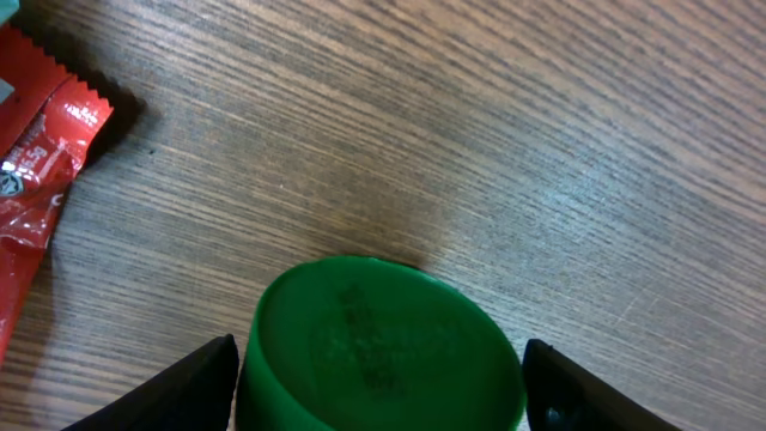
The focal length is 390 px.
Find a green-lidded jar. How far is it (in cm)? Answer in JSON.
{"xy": [378, 353], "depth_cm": 8.9}
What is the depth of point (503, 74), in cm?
10.6
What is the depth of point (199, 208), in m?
0.11
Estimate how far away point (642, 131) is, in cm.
11.7
